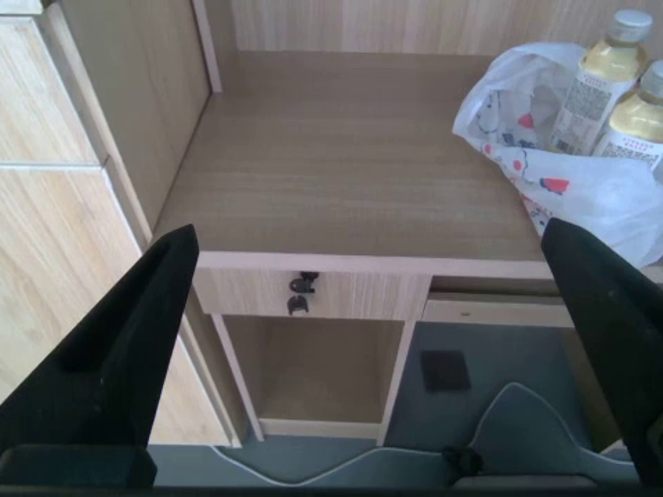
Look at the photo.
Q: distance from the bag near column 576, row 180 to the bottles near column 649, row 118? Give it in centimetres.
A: Approximately 8.3 cm.
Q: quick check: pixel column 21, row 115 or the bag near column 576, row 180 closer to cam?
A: That's pixel column 21, row 115.
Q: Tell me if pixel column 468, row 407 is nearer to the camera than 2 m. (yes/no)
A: yes
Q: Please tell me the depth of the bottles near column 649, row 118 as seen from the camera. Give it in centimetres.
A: I'd say 41.8 cm.
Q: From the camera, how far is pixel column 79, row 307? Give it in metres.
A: That's 0.545 m.
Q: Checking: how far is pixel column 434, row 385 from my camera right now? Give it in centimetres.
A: It's about 107.1 cm away.
